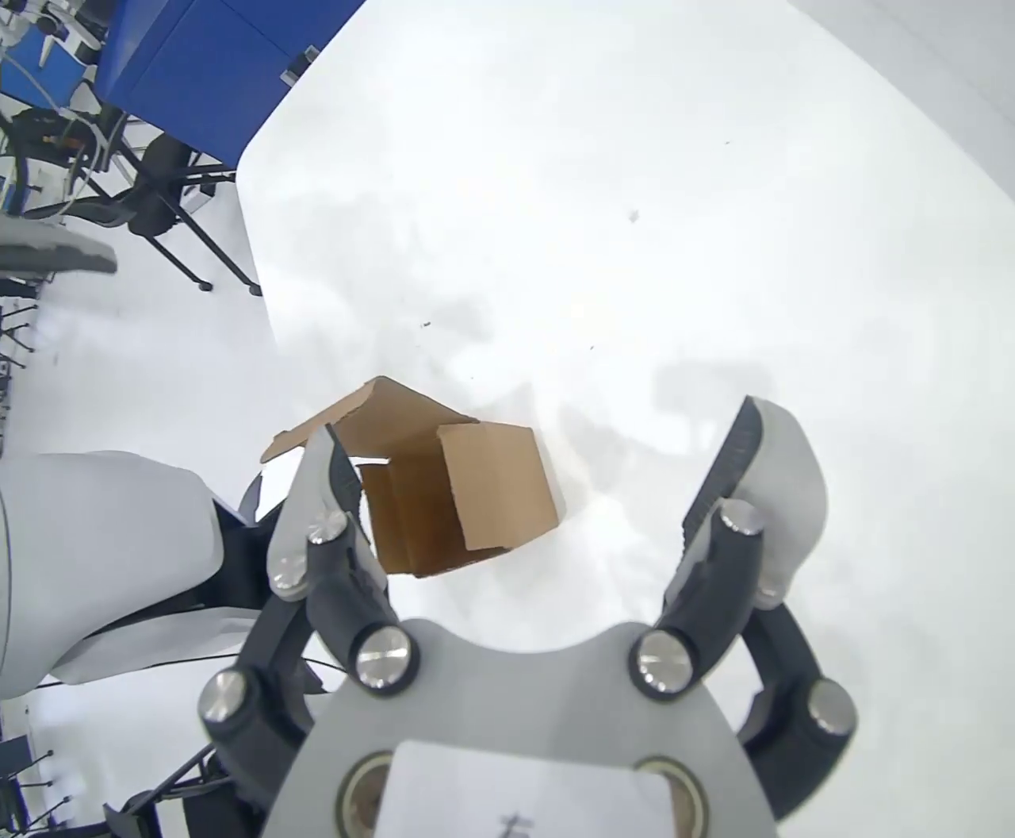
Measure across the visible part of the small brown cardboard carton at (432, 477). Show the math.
Physical size ≈ 12.2 cm
Edges: (342, 398), (513, 548)
Size in pixels = sqrt((513 - 342)^2 + (548 - 398)^2) = 227 px
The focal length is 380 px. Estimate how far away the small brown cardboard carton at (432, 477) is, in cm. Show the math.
Distance = focal length * physical size / size in pixels = 380 * 12.2 / 227 = 20.4 cm
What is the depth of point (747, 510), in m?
0.071
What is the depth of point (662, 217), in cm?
28.3
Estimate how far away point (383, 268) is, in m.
0.400
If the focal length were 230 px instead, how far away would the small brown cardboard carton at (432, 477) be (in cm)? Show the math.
Distance = focal length * physical size / size in pixels = 230 * 12.2 / 227 = 12.4 cm
